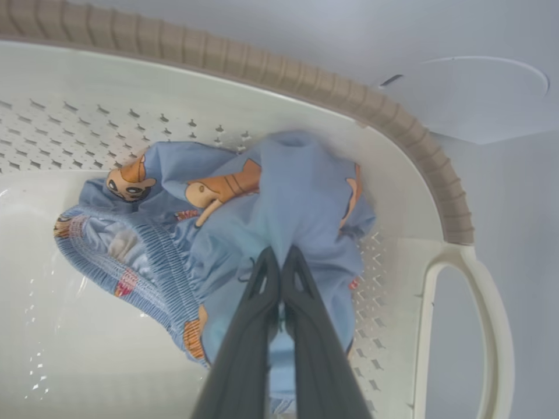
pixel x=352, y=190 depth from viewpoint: 4.8 in.
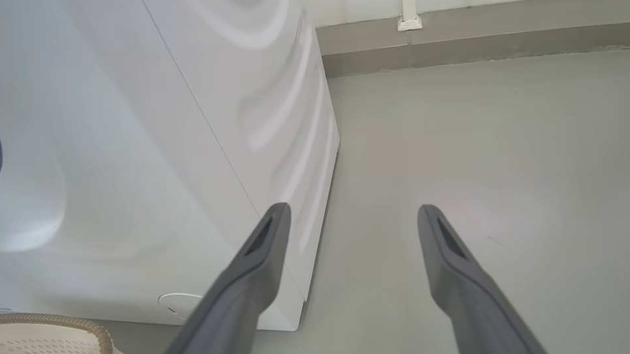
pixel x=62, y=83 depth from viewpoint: 7.1 in.
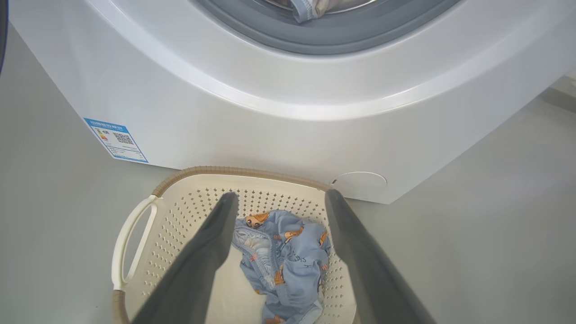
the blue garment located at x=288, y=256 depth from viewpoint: 13.5 in.
